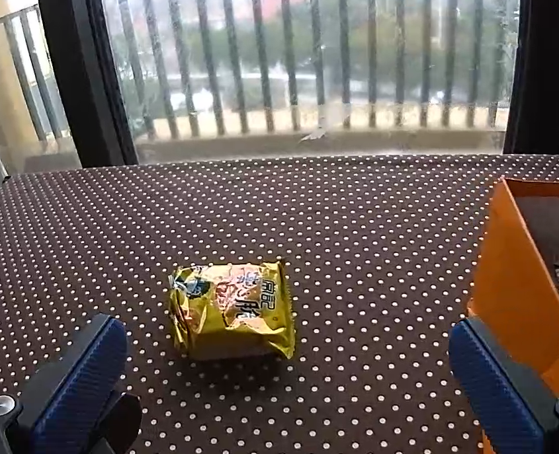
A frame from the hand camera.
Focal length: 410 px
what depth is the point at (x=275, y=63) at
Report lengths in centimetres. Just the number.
63.0
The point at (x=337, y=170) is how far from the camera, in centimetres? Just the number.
46.6
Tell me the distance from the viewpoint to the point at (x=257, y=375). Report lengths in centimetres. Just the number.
26.2
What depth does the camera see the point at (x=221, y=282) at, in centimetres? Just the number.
29.2
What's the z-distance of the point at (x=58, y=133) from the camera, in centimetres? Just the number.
213.9
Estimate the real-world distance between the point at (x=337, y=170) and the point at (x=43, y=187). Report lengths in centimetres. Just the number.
39.9
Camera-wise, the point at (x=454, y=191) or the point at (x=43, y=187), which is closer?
point at (x=454, y=191)
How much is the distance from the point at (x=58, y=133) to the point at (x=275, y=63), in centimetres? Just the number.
201.9
